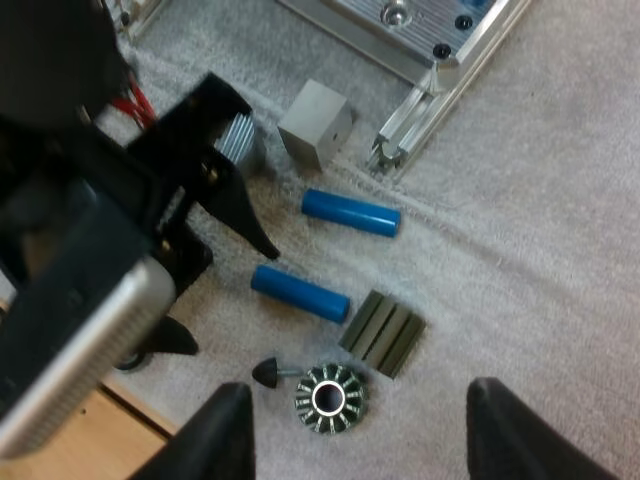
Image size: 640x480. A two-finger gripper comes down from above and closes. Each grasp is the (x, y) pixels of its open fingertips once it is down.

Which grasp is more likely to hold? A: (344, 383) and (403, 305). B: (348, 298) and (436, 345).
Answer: B

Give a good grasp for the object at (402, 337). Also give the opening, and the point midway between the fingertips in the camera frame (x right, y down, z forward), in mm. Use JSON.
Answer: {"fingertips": [[341, 310], [426, 362]], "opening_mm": 62, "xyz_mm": [35, 54, 381]}

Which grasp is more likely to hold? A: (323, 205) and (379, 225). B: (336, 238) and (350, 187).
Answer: B

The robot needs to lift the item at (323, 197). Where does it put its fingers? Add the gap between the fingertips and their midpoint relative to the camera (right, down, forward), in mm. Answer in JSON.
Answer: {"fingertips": [[342, 243], [359, 187]], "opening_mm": 40, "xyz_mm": [16, -23, 406]}

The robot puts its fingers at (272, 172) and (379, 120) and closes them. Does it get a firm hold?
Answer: Yes

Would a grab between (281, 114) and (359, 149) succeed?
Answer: Yes

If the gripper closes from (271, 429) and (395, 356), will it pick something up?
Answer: Yes

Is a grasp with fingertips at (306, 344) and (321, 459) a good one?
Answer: Yes

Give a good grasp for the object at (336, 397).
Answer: [[302, 343], [372, 452]]

